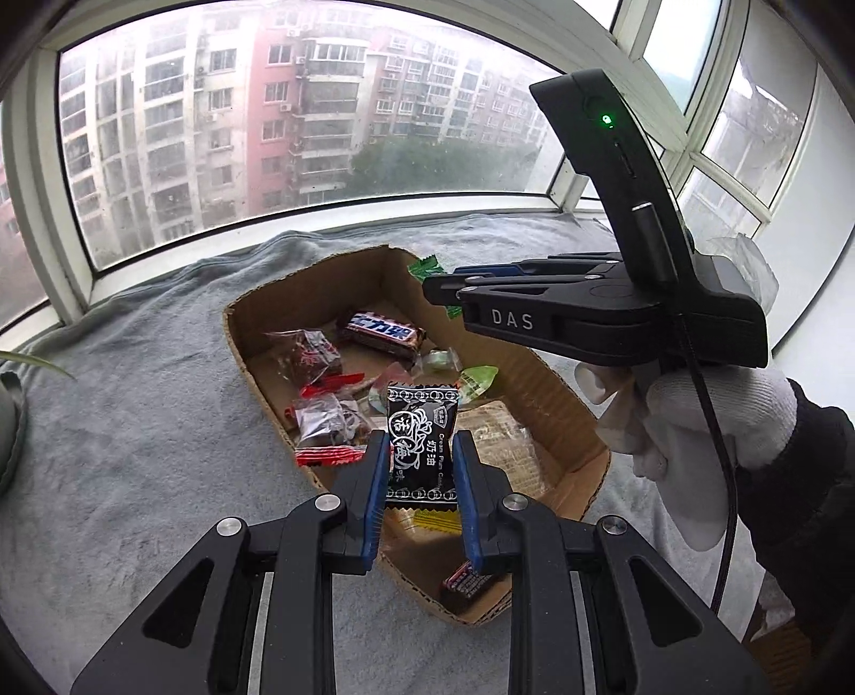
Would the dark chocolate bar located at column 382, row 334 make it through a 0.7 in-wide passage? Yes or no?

no

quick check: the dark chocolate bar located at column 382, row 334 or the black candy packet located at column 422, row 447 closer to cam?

black candy packet

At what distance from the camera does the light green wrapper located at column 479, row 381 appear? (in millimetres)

255

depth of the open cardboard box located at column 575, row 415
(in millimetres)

228

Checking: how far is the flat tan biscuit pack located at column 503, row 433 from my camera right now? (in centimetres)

21.5

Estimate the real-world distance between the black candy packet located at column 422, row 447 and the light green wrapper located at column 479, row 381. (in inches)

5.7

